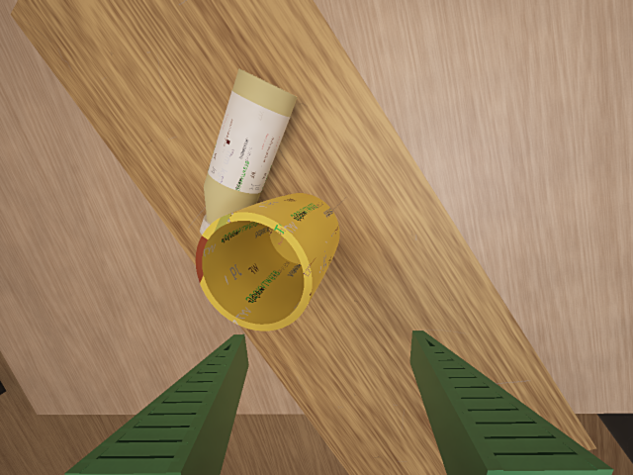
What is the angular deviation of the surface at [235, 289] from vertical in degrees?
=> About 1°
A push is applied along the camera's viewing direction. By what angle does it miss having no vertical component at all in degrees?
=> About 67°
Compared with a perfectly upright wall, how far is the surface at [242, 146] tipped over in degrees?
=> About 72°
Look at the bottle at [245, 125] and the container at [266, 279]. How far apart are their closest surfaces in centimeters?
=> About 0.6 centimetres
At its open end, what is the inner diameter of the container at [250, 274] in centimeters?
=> About 6.6 centimetres
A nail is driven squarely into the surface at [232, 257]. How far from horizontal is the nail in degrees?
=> About 1°
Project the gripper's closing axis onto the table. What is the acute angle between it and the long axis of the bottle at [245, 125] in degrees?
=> About 63°
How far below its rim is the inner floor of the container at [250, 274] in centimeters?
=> About 9.3 centimetres
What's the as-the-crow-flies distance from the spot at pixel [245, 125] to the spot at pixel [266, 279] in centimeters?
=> About 11.5 centimetres
